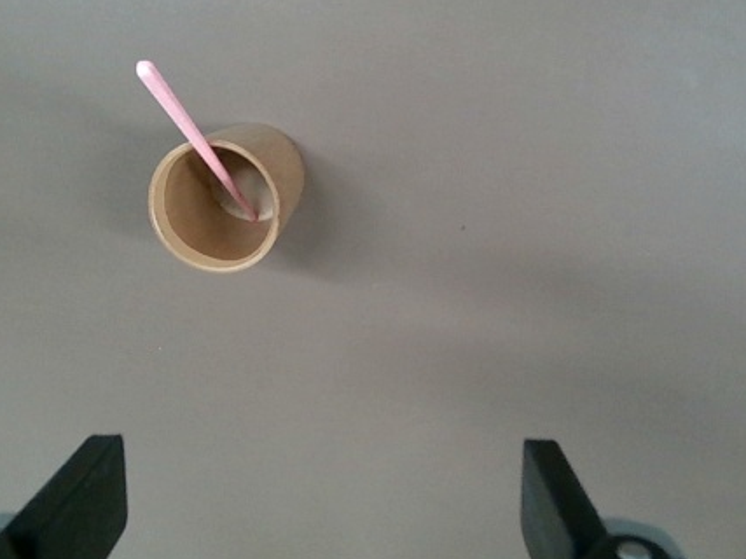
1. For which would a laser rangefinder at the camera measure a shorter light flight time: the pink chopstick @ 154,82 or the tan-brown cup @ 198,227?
the pink chopstick
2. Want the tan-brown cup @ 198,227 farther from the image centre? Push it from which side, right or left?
right
